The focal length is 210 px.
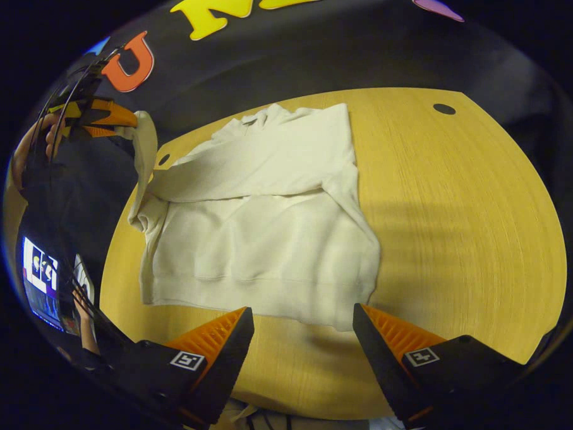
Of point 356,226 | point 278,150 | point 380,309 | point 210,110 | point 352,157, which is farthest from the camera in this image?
point 210,110

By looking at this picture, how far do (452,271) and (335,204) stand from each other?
17.4cm

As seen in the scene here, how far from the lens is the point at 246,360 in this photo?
0.192 m

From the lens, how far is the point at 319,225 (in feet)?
0.800

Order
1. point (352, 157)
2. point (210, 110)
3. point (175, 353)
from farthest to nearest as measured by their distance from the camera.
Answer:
point (210, 110) > point (352, 157) > point (175, 353)

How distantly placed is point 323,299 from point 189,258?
22.1cm

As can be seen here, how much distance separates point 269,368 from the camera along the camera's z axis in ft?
0.585

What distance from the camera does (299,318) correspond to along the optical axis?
19.8cm

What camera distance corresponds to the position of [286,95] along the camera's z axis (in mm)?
517

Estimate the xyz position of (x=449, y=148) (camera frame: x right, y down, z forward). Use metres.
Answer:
(0.272, -0.134, 0.243)

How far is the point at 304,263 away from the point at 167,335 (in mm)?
295

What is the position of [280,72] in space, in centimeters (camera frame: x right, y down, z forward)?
(-2.8, -45.9, 43.9)

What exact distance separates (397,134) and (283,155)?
21.6cm

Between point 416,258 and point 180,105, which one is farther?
point 180,105

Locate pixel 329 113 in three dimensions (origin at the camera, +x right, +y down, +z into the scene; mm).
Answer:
(85, -241, 366)

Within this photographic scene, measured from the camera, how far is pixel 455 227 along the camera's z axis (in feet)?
0.608

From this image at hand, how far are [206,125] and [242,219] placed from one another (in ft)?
1.859

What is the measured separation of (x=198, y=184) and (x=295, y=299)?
331mm

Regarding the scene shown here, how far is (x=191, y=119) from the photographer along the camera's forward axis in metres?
0.611

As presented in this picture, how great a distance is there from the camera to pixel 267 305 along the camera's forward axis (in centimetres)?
22.1

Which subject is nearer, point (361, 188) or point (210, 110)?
point (361, 188)

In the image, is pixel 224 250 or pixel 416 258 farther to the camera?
pixel 224 250

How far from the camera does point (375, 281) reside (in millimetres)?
189
